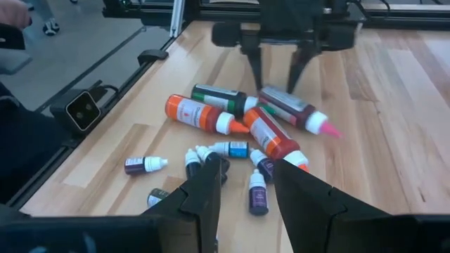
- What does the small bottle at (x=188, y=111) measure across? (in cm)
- 3.1 centimeters, roughly.
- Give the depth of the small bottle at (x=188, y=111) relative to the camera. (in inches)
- I'd say 11.9 inches.
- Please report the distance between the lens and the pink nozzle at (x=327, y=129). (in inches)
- Depth: 11.7 inches.
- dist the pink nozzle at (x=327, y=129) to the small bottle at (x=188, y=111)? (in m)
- About 0.183 meters apart.
